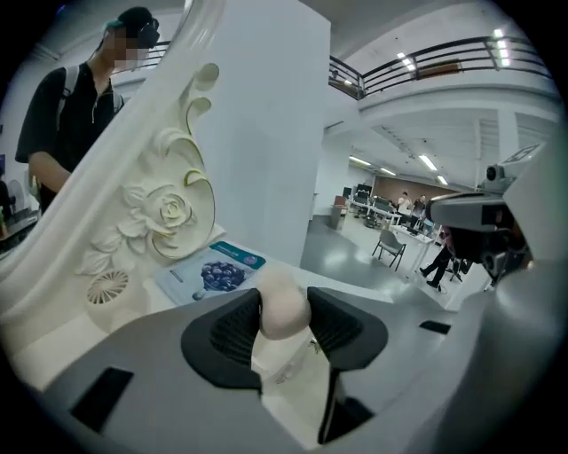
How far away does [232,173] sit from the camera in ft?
1.44

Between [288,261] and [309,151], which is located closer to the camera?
[309,151]

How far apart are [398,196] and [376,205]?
1.00m

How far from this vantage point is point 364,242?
9.454ft

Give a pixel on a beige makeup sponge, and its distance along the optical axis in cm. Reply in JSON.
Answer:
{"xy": [283, 306], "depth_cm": 8.0}

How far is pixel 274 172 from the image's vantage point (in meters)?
0.50

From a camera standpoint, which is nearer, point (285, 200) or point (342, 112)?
point (285, 200)

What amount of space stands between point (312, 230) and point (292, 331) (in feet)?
10.09

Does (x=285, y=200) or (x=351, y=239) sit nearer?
(x=285, y=200)

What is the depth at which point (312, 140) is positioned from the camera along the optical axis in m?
0.51

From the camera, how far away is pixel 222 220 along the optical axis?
0.47m

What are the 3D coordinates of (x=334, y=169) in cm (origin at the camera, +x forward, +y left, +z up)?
(377.8, -157.8, 166.7)

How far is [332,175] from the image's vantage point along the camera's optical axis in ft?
12.51

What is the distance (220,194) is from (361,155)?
5.18 metres

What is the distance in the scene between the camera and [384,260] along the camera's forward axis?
2187mm

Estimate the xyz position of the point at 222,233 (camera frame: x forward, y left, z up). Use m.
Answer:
(0.261, 0.123, -0.019)

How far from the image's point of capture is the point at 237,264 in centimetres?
21.0

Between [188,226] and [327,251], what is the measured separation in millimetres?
2356
